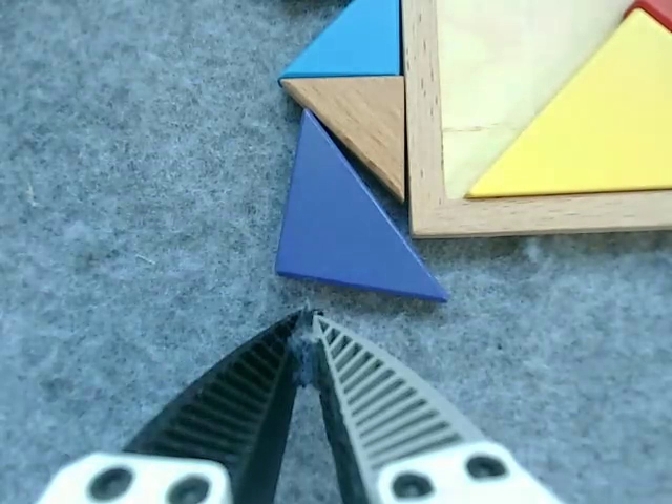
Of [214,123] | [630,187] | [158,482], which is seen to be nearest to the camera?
[158,482]

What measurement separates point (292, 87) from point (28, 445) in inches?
4.90

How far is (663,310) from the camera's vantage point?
0.125m

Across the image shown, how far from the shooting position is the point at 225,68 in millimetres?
140

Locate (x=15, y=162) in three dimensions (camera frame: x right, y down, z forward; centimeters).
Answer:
(-9.6, -2.7, 14.2)

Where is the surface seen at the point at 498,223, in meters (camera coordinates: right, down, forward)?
(0.041, -0.008, 0.121)

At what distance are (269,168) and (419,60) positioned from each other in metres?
0.050

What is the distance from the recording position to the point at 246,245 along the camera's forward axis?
0.443ft

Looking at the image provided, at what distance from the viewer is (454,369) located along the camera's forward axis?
127 mm

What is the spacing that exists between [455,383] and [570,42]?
9.8 centimetres

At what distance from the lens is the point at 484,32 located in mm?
132

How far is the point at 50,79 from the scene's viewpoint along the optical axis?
14.3 cm

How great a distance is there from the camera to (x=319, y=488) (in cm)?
12.7

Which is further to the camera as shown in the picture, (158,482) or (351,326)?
(351,326)

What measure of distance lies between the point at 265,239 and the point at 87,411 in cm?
6.9

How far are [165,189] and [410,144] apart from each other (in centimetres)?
7.1

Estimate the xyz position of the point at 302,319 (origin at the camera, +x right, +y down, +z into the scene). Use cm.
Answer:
(-0.9, 1.7, 12.4)

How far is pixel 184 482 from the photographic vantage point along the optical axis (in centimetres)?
7.1

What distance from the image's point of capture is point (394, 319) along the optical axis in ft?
0.425

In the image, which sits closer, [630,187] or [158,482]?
[158,482]

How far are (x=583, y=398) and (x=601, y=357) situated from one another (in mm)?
12

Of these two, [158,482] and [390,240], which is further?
[390,240]

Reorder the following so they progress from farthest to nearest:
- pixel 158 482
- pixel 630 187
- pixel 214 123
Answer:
pixel 214 123
pixel 630 187
pixel 158 482
